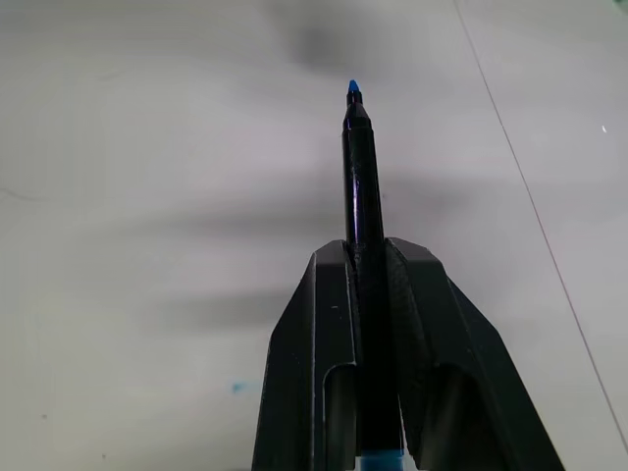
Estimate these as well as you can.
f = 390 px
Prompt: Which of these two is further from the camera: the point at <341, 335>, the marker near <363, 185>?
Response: I think the marker near <363, 185>.

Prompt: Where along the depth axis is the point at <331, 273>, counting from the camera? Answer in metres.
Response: Roughly 0.077 metres from the viewpoint.

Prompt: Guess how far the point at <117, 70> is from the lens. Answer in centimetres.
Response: That's 19.5 centimetres.

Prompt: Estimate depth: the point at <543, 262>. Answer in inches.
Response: Somewhere near 9.9 inches.

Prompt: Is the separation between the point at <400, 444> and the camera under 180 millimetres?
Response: yes

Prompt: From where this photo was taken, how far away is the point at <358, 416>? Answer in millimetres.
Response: Looks like 70 millimetres.

